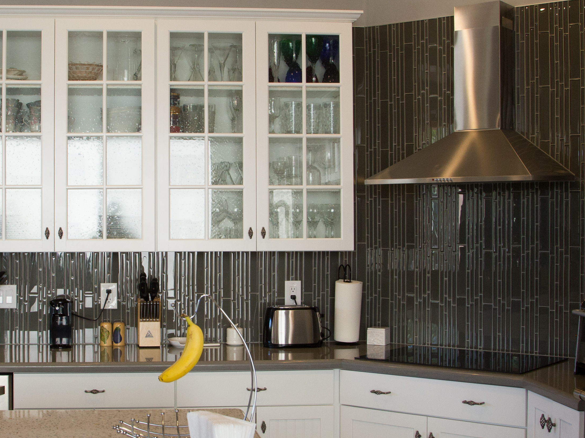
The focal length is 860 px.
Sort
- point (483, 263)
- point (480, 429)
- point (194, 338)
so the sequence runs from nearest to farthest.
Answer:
point (194, 338), point (480, 429), point (483, 263)

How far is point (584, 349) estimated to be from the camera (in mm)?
3477

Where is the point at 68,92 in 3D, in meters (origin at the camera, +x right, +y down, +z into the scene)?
(-1.01, -0.57, 3.82)

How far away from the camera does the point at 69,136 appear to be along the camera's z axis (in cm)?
381

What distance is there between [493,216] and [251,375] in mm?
1587

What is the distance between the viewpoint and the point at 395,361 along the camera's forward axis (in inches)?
142

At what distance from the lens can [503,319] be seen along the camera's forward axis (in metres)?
3.95

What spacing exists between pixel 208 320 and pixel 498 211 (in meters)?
1.43

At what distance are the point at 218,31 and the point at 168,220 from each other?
2.95 ft

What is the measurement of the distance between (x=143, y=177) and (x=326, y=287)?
1.07 metres

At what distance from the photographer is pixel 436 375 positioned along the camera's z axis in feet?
11.4

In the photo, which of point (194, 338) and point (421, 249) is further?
point (421, 249)

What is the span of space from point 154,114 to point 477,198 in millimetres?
1508

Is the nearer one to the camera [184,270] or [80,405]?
[80,405]

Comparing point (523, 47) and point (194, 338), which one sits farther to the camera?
point (523, 47)

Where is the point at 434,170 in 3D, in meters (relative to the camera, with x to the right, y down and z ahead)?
(0.58, -0.20, 3.68)

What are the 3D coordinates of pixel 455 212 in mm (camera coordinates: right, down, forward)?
(737, -31, 4047)

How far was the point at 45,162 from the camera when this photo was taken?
3.78m

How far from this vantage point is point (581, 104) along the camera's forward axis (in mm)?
3719

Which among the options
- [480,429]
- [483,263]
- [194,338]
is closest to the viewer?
[194,338]

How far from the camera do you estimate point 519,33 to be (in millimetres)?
3907

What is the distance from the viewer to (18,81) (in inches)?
149

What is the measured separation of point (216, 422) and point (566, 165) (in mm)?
2499
